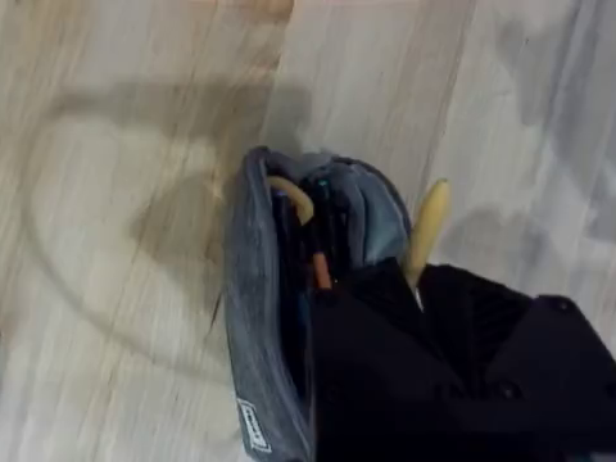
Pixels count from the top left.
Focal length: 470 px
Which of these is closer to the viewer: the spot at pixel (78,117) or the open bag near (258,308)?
The open bag near (258,308), I think.
